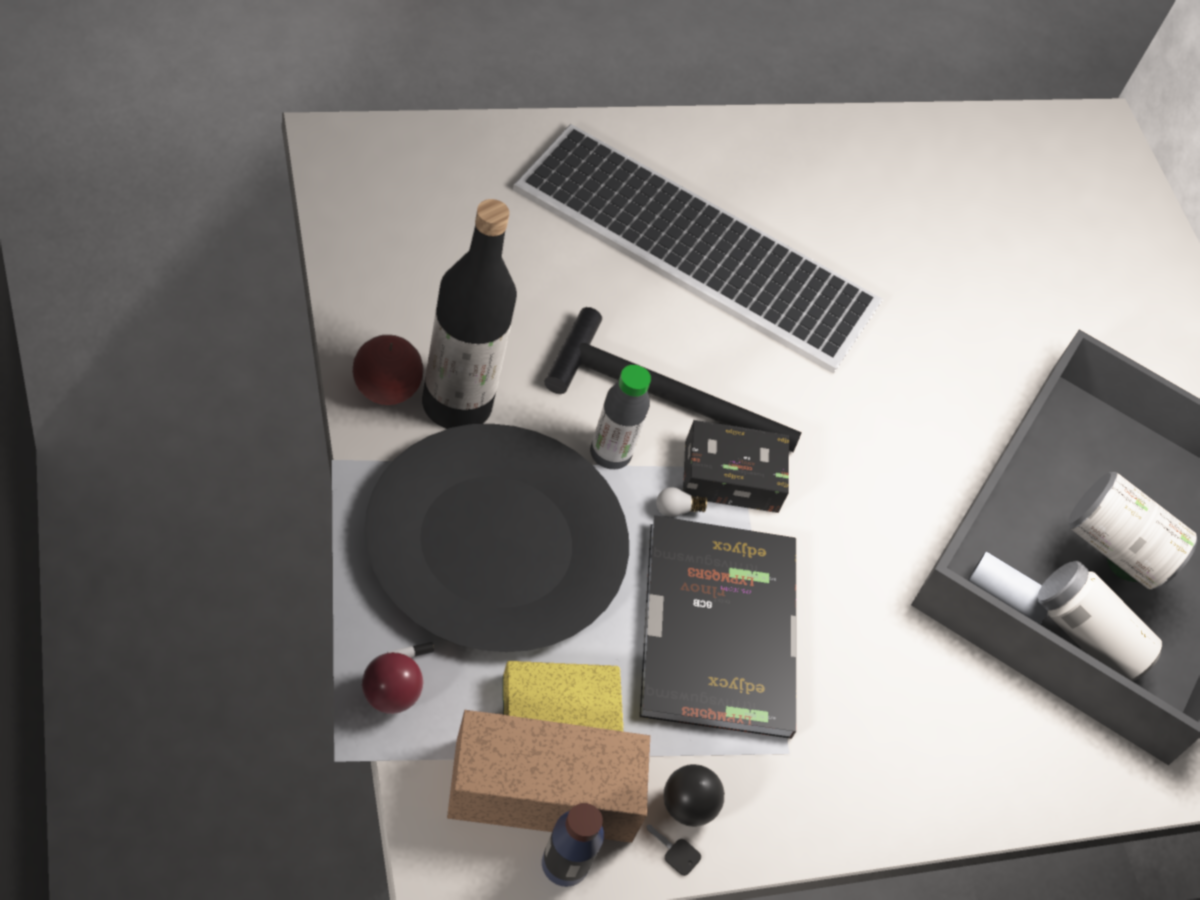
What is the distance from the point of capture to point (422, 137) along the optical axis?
197.8 centimetres

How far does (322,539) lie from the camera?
7.985 ft

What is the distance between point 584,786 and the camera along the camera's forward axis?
4.843 ft

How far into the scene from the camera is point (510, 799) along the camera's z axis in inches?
57.52

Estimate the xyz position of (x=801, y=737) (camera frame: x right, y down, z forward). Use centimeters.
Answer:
(19.6, 28.0, 161.8)

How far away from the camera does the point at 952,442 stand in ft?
6.106

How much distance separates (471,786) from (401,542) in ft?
0.956

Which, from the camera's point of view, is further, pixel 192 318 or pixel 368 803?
pixel 192 318

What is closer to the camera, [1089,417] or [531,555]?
[531,555]

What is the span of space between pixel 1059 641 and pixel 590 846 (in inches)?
20.99

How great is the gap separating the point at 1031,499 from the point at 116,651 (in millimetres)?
1242

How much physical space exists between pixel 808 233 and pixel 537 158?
33.8 centimetres

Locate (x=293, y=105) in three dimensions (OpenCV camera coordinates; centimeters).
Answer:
(-53.7, -60.4, 291.2)

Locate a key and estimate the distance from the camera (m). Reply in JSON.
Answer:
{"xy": [678, 853], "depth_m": 1.525}

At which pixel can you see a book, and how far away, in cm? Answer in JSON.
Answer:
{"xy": [720, 628], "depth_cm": 164.9}

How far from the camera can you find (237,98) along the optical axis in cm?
289.7

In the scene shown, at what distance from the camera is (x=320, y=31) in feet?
9.934

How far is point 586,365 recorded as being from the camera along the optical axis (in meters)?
1.813

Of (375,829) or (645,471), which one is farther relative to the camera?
(375,829)
